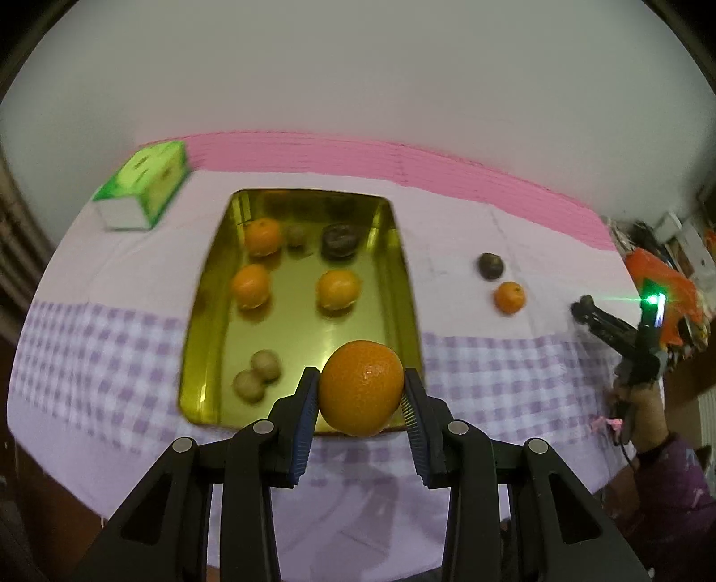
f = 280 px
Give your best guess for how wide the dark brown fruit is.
Approximately 0.040 m.
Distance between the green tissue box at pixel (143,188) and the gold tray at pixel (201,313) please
Approximately 0.208 m.
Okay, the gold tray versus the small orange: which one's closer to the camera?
The gold tray.
